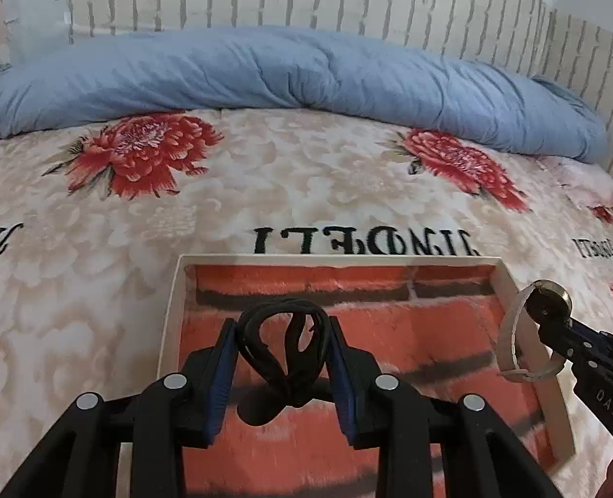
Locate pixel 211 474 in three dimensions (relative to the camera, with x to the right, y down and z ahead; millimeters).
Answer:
(-56, 141, 140)

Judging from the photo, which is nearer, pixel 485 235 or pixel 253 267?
pixel 253 267

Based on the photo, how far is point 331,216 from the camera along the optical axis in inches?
12.94

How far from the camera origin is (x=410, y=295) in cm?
26.7

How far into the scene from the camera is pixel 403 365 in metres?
0.217

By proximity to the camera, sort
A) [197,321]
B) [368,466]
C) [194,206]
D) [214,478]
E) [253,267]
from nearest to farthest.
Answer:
[214,478]
[368,466]
[197,321]
[253,267]
[194,206]

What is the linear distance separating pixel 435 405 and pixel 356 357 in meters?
0.030

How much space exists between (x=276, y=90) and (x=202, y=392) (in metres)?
0.543

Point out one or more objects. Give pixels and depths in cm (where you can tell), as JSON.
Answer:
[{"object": "floral blanket", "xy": [86, 245], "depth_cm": 24.5}, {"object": "shallow white-rimmed tray", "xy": [174, 312], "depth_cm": 19.2}, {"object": "black hair tie", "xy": [280, 346]}, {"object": "rolled blue duvet", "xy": [280, 76], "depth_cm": 48.0}, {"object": "watch", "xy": [520, 332], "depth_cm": 24.3}]

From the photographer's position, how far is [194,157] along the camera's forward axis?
38.4 cm

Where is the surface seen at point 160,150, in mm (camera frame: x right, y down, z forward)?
(-212, -147, 382)

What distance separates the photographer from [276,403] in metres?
0.101

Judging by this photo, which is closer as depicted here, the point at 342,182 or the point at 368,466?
the point at 368,466

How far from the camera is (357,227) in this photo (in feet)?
1.057

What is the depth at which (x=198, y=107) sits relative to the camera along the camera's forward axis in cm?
48.9

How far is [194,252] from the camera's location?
10.39 inches

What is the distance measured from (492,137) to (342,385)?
0.741 meters

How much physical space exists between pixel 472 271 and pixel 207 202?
30.3 centimetres
